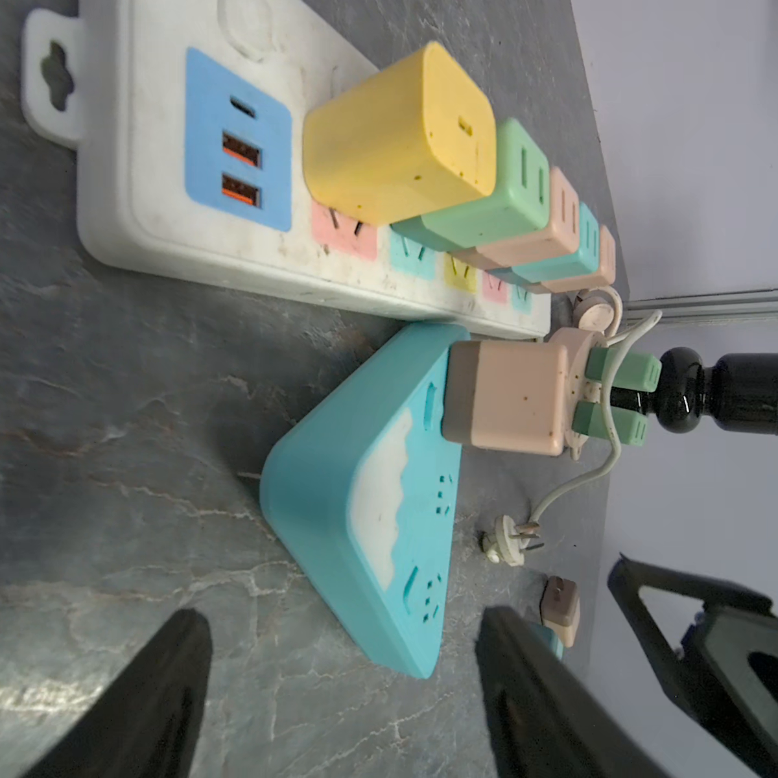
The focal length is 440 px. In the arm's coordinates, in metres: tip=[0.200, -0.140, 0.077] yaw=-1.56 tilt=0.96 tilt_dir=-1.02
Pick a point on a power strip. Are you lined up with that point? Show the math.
Power strip: pixel (195, 206)
Where the gripper would land if it went straight down: (179, 553)
Gap right in the image: about -0.012 m, ignoring height (the point only appears right of the landing spot because of the viewpoint)
Gap up in the image: about 0.089 m
Image right, in the arm's axes = (cos(yaw), sin(yaw)) = (cos(-1.56), sin(-1.56)) = (0.011, -1.000)
Image up, in the arm's axes = (-sin(yaw), cos(yaw)) = (1.000, 0.011)
Move = gap right * image right + gap up * image up = -0.012 * (0.011, -1.000) + 0.089 * (1.000, 0.011) = (0.089, 0.013) m
Target = tip + move = (0.200, -0.140) + (0.089, 0.013) = (0.289, -0.127) m
Length of the move = sqrt(0.089^2 + 0.013^2) = 0.090 m
Lined up (within 0.02 m)? 0.090 >= 0.02, so no
